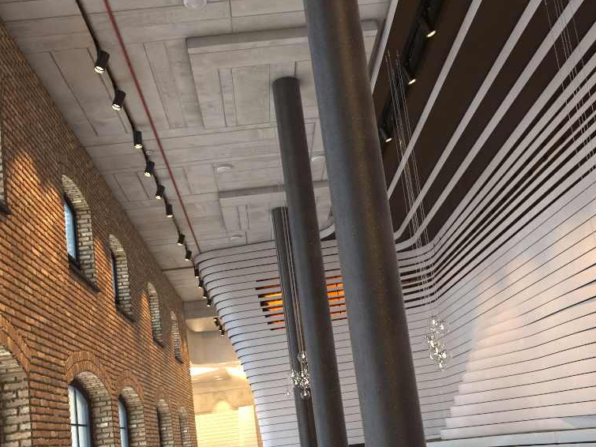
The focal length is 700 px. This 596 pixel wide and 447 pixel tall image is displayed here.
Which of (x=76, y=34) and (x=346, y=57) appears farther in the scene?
(x=76, y=34)

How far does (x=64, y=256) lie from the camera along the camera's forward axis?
9068mm

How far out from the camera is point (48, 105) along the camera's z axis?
9452mm

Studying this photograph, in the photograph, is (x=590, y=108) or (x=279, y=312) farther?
(x=279, y=312)

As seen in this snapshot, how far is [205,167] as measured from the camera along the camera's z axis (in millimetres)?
12613

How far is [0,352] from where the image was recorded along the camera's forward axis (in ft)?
21.5

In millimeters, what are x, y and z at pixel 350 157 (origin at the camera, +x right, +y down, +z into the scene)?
(335, -418, 4582)

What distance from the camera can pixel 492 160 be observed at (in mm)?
11960

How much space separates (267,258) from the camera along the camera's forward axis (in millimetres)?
17538

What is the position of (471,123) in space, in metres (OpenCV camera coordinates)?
(2.63, -1.49, 10.89)

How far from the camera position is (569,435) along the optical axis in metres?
9.15

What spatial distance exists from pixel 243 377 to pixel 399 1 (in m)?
31.1

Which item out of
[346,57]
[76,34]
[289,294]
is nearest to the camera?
[346,57]

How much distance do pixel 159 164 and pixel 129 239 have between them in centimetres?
278

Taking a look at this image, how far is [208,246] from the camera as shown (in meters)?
17.4

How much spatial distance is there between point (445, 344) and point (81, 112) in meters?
9.32

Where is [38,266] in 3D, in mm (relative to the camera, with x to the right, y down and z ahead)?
(-2959, 489, 7887)

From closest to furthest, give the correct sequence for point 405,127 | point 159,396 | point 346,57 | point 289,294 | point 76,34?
point 346,57
point 76,34
point 405,127
point 289,294
point 159,396

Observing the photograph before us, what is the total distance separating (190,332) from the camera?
29008 millimetres

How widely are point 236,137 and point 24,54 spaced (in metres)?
3.77

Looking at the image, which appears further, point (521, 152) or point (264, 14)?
point (521, 152)

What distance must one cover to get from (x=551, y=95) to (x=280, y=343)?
9.71m

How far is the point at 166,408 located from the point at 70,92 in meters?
9.63
